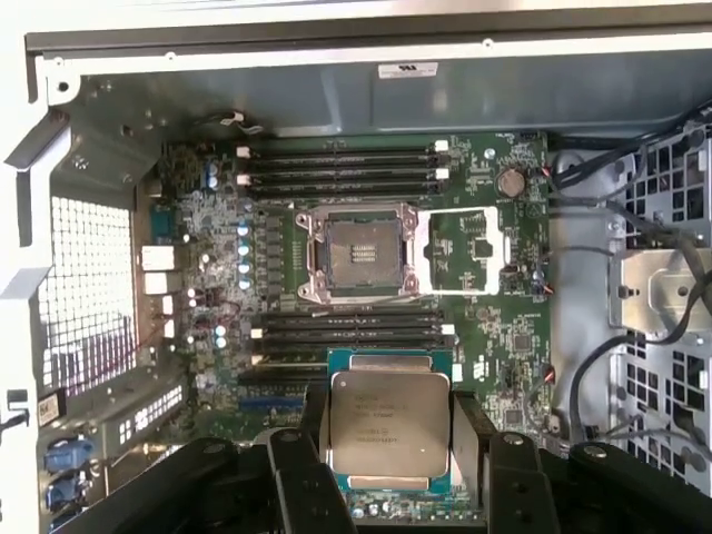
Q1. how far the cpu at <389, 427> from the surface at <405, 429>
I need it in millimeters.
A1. 6

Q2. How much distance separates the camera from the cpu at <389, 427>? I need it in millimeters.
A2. 159

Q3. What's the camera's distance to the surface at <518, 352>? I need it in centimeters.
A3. 34.3

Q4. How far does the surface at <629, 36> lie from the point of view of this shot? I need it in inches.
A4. 7.4

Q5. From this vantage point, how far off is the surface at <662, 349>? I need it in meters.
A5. 0.304

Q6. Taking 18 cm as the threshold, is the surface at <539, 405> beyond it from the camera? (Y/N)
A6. Y

